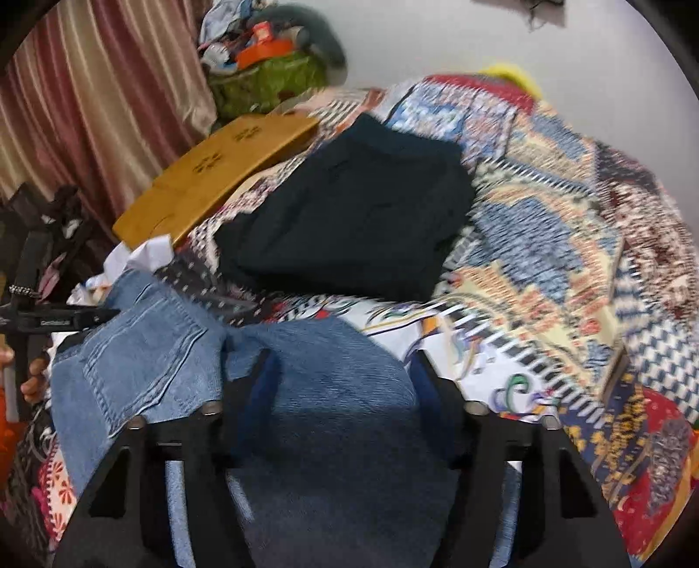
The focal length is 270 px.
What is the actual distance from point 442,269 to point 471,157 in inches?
11.36

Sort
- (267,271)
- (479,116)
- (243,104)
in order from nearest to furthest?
(267,271) < (479,116) < (243,104)

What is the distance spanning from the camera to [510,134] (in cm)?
31.9

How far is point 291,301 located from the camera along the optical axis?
0.742 feet

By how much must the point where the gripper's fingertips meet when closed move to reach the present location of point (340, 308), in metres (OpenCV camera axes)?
(-0.002, -0.024, 0.052)

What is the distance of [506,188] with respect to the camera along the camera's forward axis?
25.2 cm

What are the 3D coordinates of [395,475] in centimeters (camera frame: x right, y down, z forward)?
(1.9, 6.7, 8.0)

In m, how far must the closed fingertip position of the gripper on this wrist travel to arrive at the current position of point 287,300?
0.117

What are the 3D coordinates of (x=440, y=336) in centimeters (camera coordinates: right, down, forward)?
(5.4, 2.5, 14.0)

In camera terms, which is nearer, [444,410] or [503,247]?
[444,410]

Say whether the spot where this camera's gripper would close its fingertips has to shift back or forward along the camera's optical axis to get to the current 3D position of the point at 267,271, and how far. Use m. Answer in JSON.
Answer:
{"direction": "forward", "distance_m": 0.114}

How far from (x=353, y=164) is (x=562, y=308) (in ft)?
0.913

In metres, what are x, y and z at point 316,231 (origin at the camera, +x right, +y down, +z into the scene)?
(-0.024, -0.054, 0.242)

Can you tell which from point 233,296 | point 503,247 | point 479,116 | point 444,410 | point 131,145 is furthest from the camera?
point 131,145

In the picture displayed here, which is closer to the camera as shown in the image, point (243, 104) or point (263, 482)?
point (263, 482)

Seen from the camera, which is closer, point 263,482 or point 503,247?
point 263,482

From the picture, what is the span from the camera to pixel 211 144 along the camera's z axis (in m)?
0.594

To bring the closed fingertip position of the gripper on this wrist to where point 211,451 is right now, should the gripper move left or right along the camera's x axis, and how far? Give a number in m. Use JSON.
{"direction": "left", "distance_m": 0.034}

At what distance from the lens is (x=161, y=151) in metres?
1.078

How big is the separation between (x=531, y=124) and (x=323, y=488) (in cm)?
55.4

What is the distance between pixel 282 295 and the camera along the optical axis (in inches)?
9.78

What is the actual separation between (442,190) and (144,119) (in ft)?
5.104

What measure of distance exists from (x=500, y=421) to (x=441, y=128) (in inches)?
18.44

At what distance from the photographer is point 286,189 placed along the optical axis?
293 millimetres

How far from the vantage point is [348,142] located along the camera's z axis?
0.341 meters

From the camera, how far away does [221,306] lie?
282mm

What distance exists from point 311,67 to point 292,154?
3.435ft
